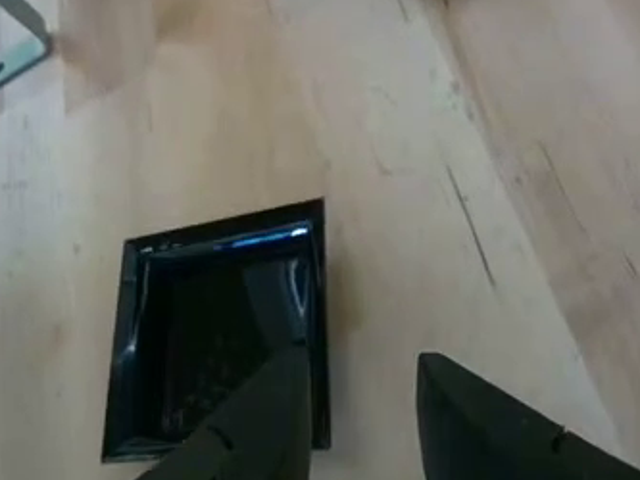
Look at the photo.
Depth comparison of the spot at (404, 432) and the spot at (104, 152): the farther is the spot at (104, 152).
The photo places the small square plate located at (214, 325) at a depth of 17 cm.
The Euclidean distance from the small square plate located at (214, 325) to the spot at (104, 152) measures 9 cm.
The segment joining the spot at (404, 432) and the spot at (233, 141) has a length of 11 cm.
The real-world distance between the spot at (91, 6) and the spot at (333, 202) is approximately 15 cm.
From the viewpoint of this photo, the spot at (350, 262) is 17 cm away.
